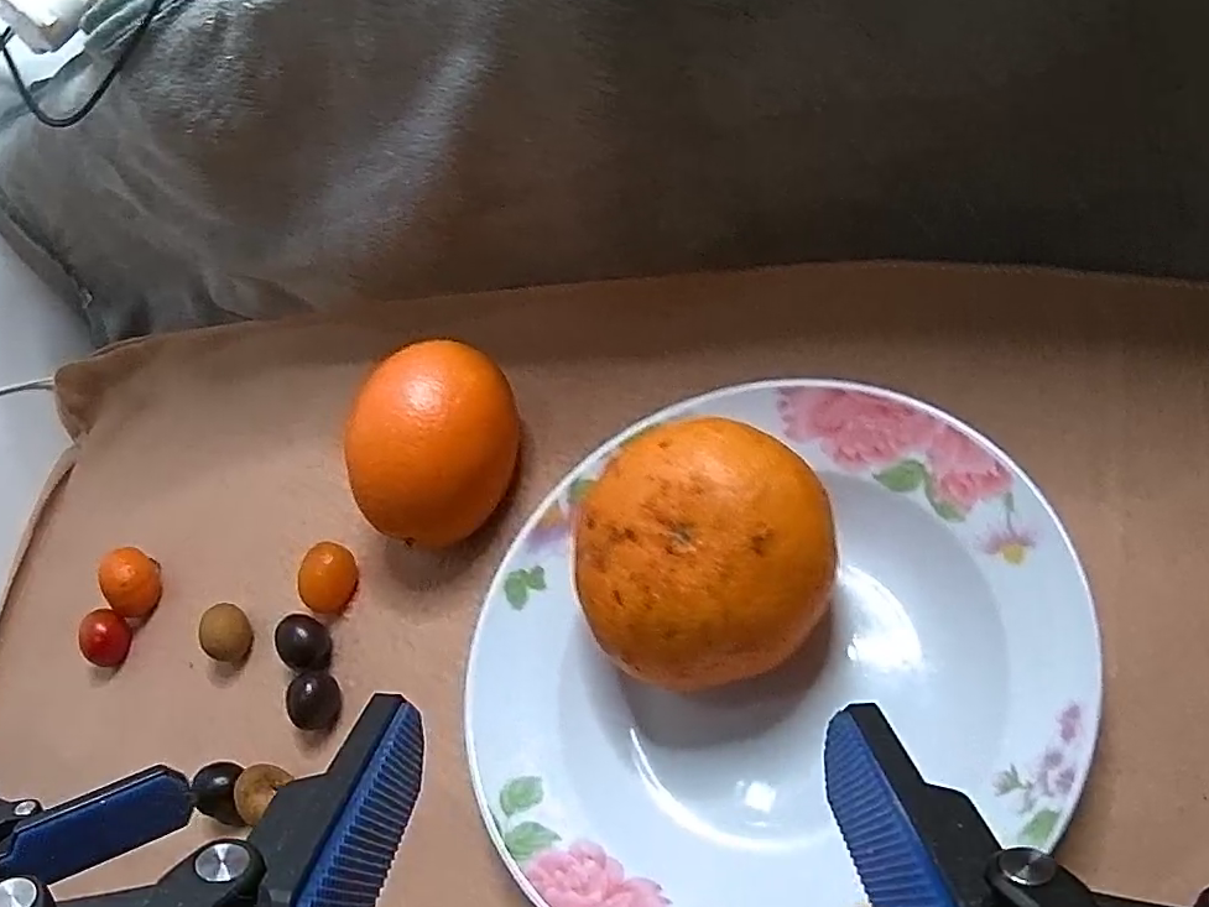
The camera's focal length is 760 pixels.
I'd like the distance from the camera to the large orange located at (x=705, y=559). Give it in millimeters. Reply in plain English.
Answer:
The z-distance from the camera to the large orange located at (x=705, y=559) is 186 mm.
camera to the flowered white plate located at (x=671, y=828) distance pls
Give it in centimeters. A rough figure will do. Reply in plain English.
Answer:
From where the picture was taken, the flowered white plate located at (x=671, y=828) is about 21 cm away.
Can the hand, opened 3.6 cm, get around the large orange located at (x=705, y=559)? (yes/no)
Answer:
no
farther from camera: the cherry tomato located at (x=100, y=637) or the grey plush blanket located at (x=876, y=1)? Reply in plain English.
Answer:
Comparing the cherry tomato located at (x=100, y=637) with the grey plush blanket located at (x=876, y=1), the object at greater depth is the cherry tomato.
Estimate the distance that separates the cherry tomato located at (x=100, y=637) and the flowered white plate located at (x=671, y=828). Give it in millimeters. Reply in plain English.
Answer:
Measured point to point, the cherry tomato located at (x=100, y=637) and the flowered white plate located at (x=671, y=828) are 311 mm apart.
